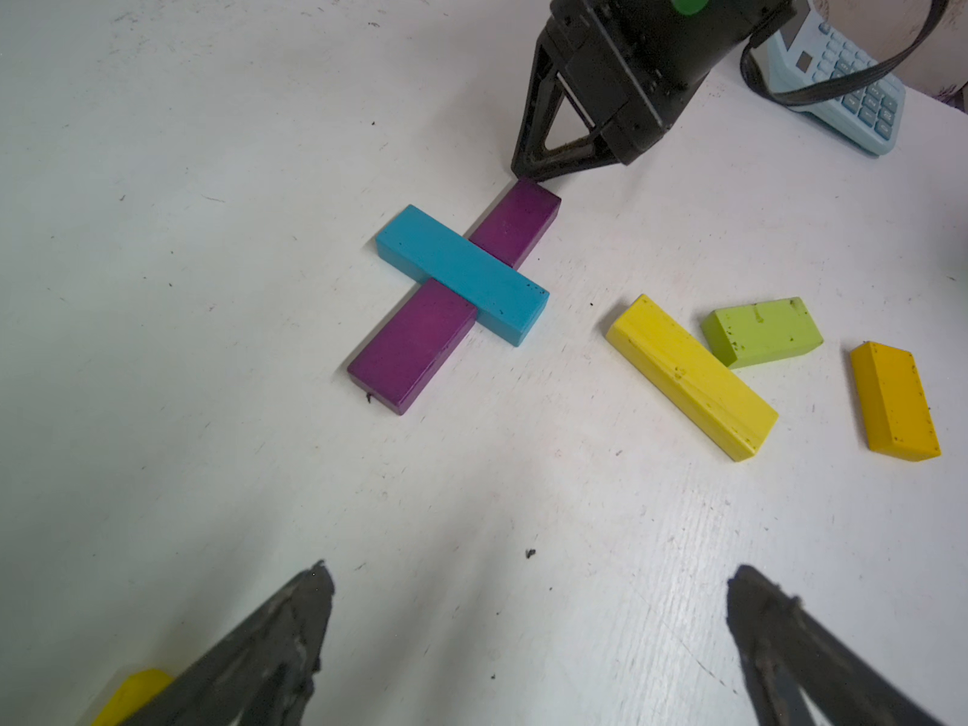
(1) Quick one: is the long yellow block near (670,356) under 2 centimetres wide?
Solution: No
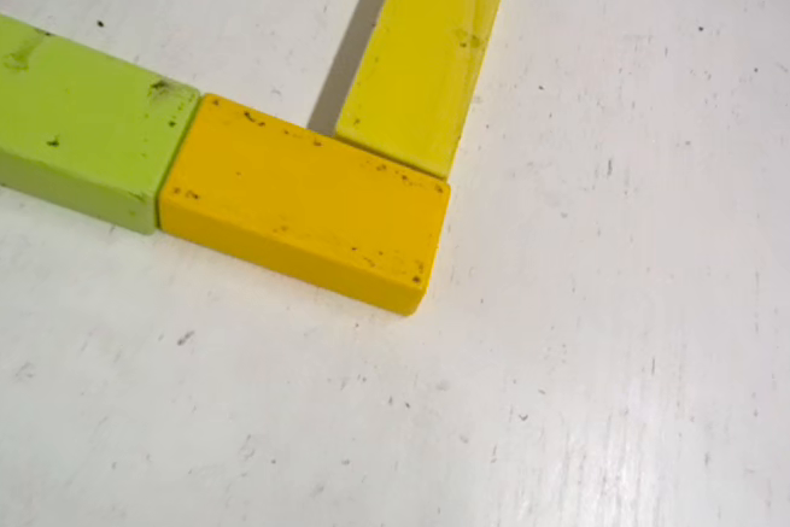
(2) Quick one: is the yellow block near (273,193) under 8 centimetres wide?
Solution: Yes
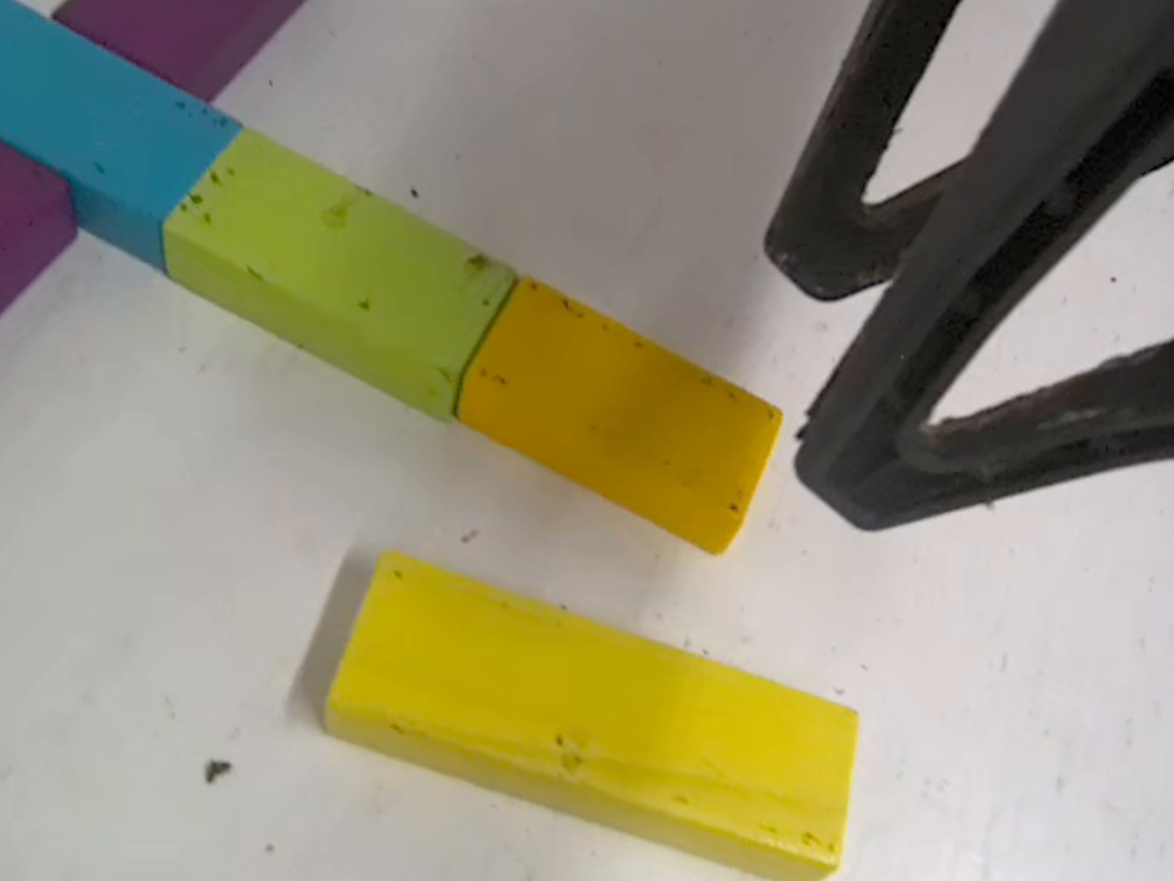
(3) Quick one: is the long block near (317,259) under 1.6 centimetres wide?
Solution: No
